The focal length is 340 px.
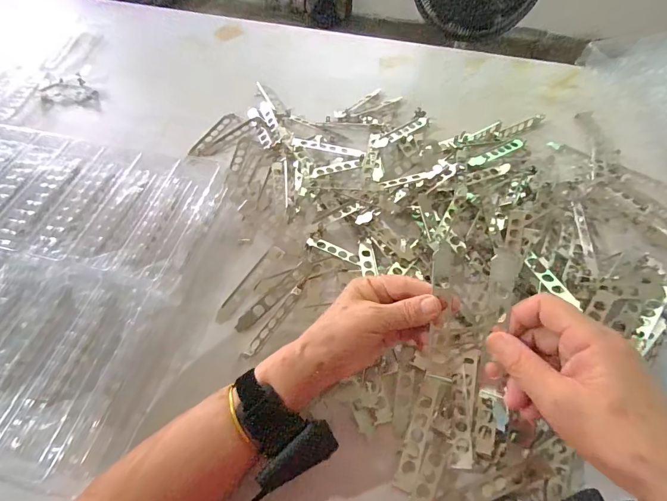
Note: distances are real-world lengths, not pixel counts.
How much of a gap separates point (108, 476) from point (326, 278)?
0.931 ft

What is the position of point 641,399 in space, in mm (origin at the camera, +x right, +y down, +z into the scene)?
(185, 89, 207)

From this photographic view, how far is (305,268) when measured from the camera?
0.450m

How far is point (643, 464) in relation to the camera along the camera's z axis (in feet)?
0.647

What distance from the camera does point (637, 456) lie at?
19.9cm

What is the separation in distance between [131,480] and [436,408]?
28.5 cm

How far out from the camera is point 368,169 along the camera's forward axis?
52.8 cm

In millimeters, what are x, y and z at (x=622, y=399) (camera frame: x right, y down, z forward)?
(174, 89, 207)

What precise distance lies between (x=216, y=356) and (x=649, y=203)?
0.630 meters

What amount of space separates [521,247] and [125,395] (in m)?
0.492

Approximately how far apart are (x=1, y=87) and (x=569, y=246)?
3.553ft

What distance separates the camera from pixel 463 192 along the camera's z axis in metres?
0.493

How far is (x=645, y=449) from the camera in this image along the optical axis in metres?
0.198

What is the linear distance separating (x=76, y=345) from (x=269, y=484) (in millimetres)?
230

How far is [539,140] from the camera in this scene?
1.951ft

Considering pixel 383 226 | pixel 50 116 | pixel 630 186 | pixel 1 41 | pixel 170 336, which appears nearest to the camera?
pixel 170 336

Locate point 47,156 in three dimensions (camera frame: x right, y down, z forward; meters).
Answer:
(-0.404, -0.132, 0.487)

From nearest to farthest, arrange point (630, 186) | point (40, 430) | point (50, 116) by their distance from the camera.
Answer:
point (40, 430) < point (630, 186) < point (50, 116)

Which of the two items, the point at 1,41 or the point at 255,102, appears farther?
the point at 1,41

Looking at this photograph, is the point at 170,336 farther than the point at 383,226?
No

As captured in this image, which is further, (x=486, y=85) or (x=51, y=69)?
(x=51, y=69)

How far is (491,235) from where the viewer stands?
17.98 inches

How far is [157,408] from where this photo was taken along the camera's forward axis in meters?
0.379
